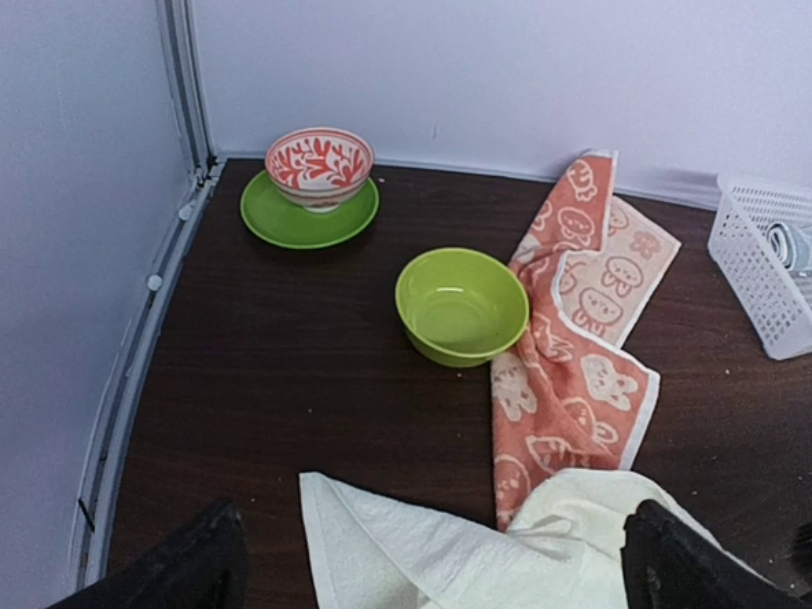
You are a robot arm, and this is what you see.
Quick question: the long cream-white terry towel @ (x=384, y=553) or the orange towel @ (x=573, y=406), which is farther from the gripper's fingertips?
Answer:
the orange towel
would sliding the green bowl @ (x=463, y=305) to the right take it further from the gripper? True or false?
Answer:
true
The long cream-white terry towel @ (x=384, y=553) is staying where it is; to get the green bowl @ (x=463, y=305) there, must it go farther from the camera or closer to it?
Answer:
closer
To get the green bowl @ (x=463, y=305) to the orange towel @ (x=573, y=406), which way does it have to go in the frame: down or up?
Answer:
down
